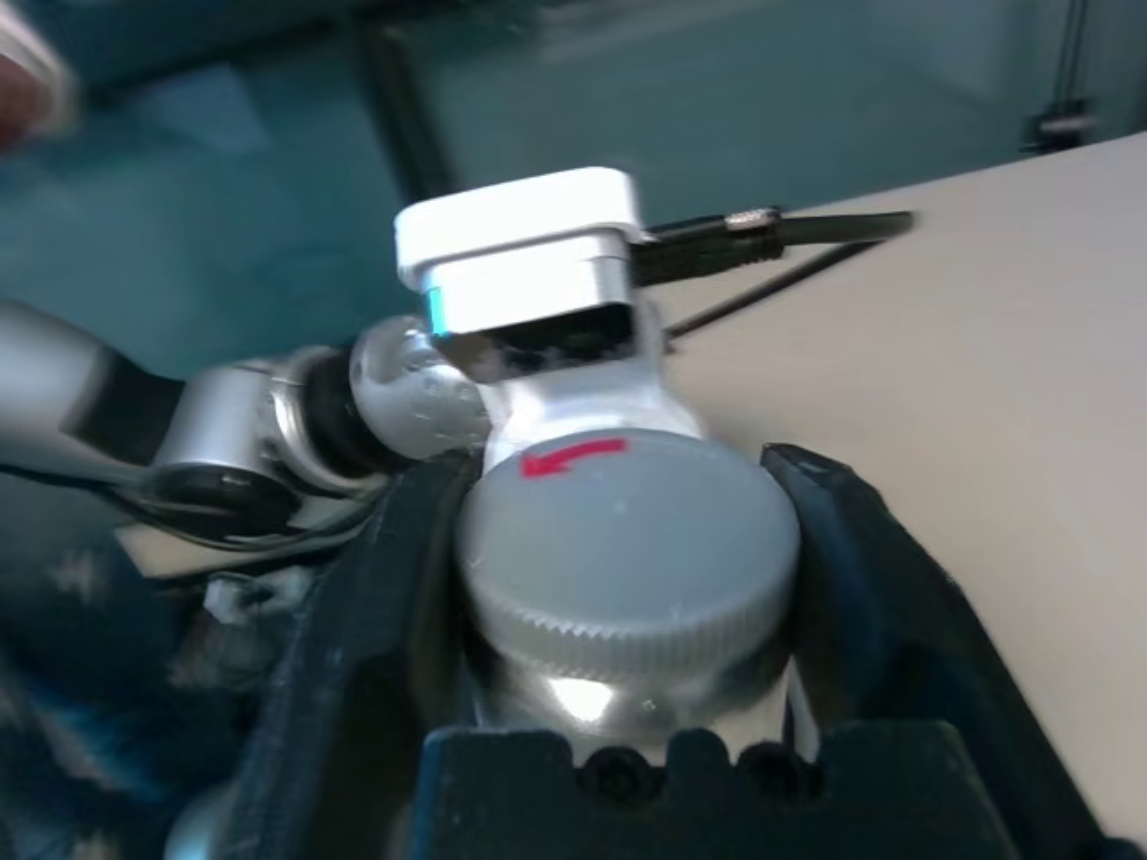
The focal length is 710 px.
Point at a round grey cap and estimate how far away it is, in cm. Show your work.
Location: (628, 554)
Edge pixels: (459, 555), (796, 555)
Size in pixels = 796 - 459 = 337 px
Actual size ≈ 4.9 cm
Depth = focal length * actual size / size in pixels = 710 * 4.9 / 337 = 10.3 cm
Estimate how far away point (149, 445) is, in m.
0.327
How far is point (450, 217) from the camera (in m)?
0.149
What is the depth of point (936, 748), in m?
0.063
